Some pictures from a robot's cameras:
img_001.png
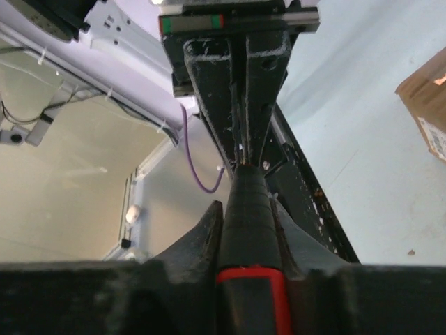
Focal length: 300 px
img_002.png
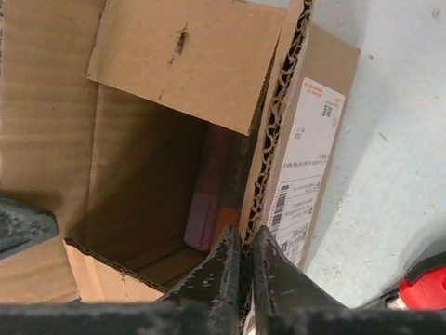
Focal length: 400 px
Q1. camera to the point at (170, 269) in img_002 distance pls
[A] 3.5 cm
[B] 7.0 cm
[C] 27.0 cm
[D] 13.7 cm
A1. [C] 27.0 cm

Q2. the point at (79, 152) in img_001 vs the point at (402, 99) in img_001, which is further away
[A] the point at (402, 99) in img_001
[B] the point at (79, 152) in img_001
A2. [B] the point at (79, 152) in img_001

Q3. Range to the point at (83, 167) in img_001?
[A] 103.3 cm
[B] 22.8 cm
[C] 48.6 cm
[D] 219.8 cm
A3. [A] 103.3 cm

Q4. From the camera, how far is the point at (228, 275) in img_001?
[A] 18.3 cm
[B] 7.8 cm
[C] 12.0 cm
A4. [B] 7.8 cm

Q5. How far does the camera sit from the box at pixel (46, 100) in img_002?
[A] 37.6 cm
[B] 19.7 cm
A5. [B] 19.7 cm

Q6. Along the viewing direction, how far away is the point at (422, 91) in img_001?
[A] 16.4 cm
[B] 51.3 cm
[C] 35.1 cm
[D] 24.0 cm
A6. [D] 24.0 cm

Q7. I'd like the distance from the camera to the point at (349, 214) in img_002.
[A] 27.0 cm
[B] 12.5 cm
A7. [A] 27.0 cm

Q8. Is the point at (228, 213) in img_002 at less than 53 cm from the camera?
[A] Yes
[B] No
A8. [A] Yes

